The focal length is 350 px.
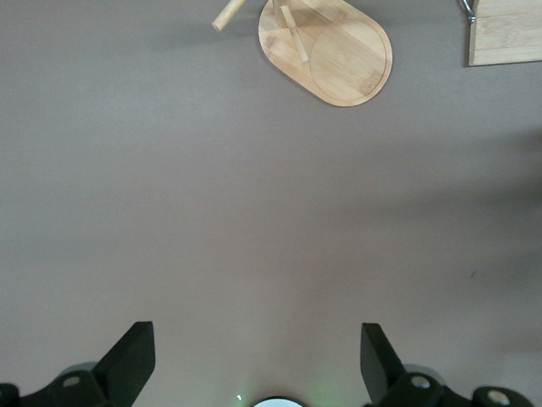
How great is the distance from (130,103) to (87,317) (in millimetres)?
425

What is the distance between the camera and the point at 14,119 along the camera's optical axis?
60.9 centimetres

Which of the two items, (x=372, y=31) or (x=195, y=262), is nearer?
(x=372, y=31)

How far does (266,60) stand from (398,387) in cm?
54.5

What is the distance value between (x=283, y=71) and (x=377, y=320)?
0.482 m

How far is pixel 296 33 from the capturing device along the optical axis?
0.433m

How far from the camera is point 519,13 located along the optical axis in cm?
51.4

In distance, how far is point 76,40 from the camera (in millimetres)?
575

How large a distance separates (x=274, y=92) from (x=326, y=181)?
172 millimetres

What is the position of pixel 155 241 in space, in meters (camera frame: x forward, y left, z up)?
(0.648, 0.212, -0.070)

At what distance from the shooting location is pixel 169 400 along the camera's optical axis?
28.83 inches

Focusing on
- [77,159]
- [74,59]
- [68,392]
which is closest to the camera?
[68,392]

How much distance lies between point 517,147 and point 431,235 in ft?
0.654

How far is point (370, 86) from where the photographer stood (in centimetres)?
55.6

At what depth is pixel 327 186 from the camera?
0.606 metres

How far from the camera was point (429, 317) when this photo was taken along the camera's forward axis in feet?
2.147

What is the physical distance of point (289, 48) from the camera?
550mm

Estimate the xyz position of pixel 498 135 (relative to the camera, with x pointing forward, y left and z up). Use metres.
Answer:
(0.570, -0.376, 0.113)

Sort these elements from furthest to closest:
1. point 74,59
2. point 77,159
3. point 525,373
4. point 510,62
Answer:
1. point 525,373
2. point 77,159
3. point 74,59
4. point 510,62

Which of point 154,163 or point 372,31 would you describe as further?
point 154,163

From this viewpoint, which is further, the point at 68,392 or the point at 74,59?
the point at 74,59

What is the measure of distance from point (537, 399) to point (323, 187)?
620mm

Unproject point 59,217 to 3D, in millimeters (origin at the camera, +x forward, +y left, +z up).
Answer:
(647, 387, -25)
